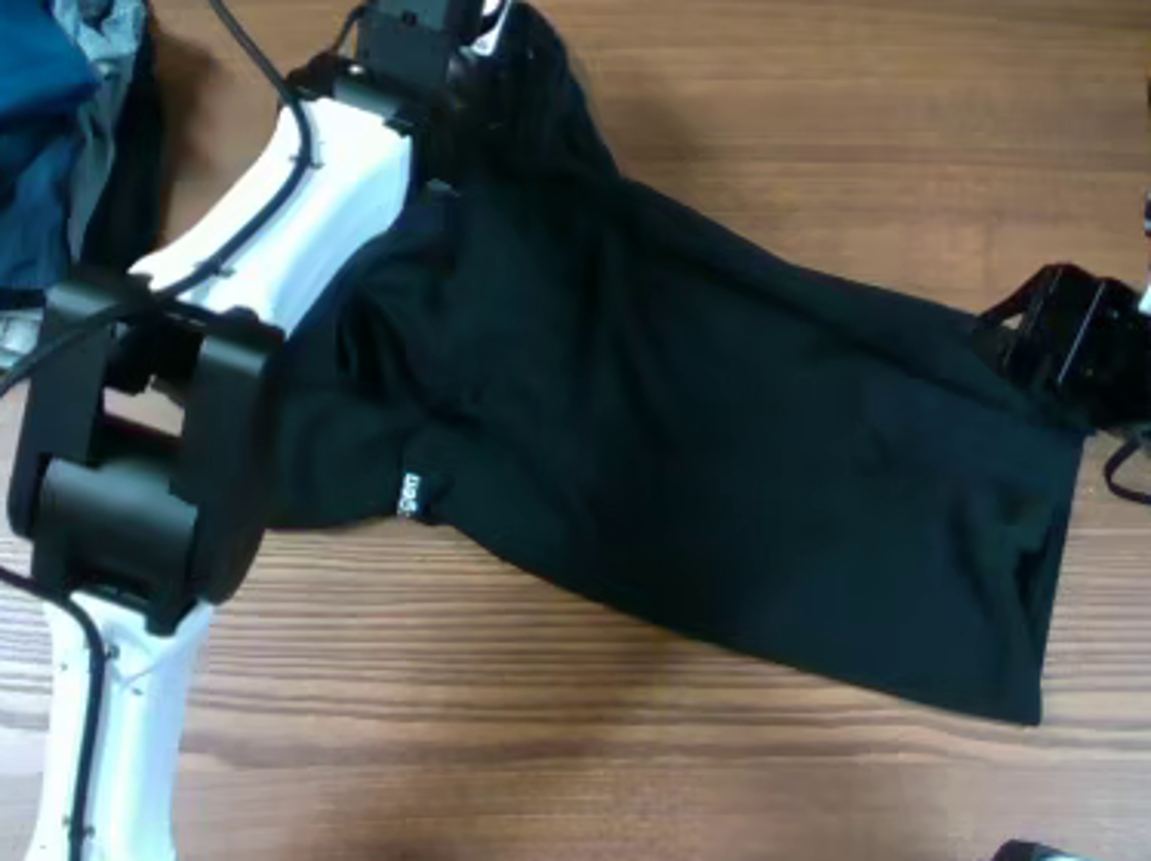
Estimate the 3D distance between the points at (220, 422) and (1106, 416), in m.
0.462
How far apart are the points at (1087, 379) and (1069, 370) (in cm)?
1.3
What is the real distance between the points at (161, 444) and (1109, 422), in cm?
49.1
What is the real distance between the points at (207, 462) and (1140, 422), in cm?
48.1
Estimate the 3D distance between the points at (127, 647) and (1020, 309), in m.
0.507
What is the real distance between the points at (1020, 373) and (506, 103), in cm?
34.6
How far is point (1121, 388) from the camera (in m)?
0.719
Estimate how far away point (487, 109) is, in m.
0.872
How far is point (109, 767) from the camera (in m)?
0.624
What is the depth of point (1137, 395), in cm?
70.9
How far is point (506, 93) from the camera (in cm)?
86.6
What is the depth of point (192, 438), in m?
0.544
